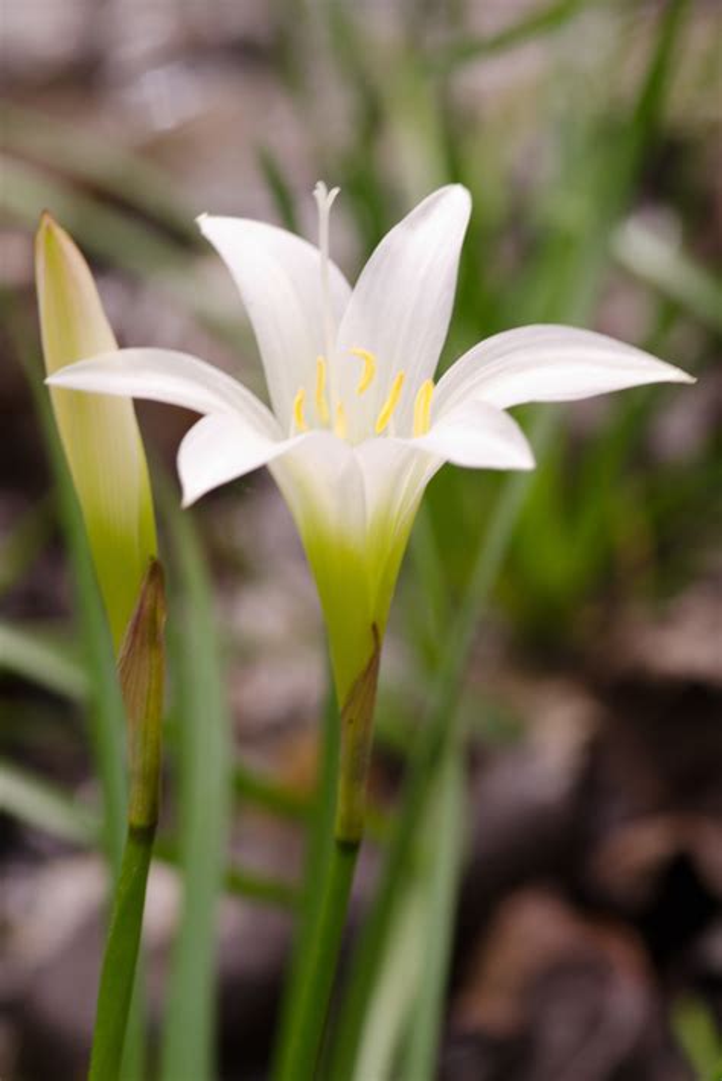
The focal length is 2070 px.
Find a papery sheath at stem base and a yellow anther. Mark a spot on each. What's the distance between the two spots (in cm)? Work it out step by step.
Papery sheath at stem base: at (145, 696), depth ≈ 25.9 cm
Yellow anther: at (322, 390), depth ≈ 27.3 cm
Offset in the image plane ≈ 4.5 cm
Depth offset = 27.3 - 25.9 = 1.4 cm
Distance = sqrt(offset in the image plane^2 + depth offset^2) = sqrt(4.5^2 + 1.4^2) = 4.7 cm
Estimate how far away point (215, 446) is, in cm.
23.0
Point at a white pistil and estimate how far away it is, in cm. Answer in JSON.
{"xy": [323, 248], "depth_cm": 26.0}
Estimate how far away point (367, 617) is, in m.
0.26
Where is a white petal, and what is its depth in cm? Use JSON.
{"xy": [547, 367], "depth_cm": 24.7}
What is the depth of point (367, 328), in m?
0.28
